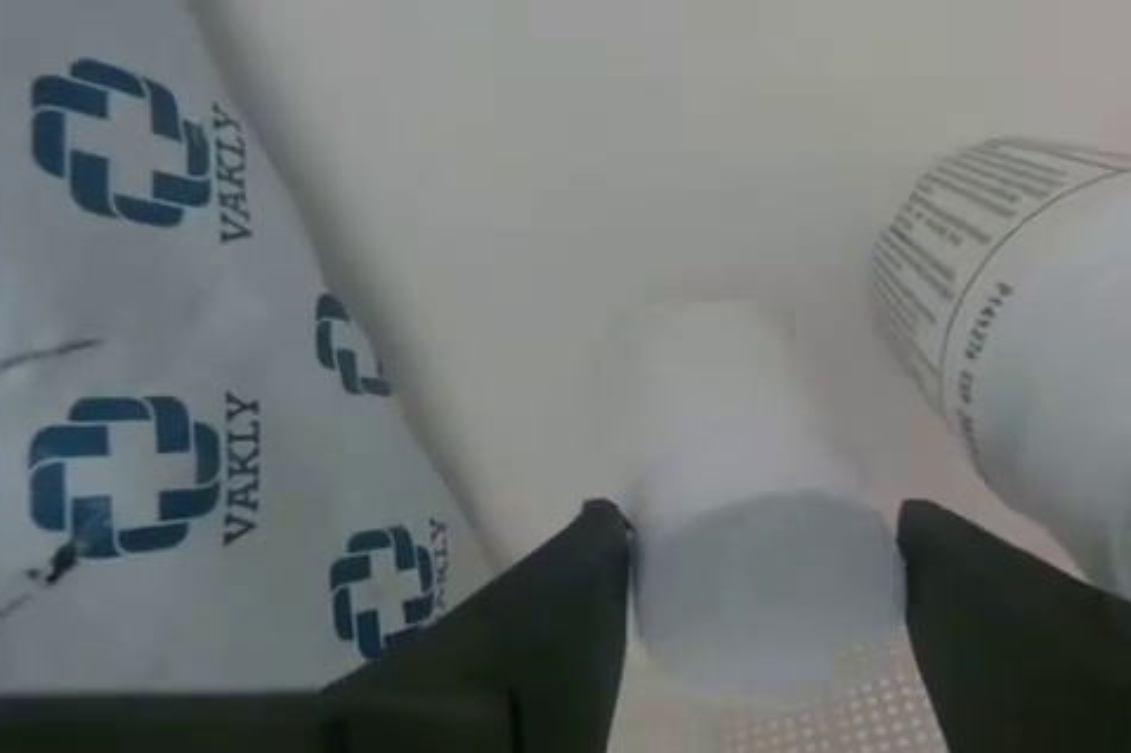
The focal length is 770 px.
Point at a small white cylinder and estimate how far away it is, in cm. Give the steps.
Pixel: (759, 532)
Edge pixels: (633, 514), (863, 482)
Apparent span = √((863 - 633)² + (514 - 482)²) = 232 px
Real span ≈ 2.9 cm
Distance = focal length · real span / apparent span = 770 · 2.9 / 232 = 9.6 cm
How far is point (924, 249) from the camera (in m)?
0.12
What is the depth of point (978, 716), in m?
0.09
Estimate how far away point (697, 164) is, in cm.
14.7
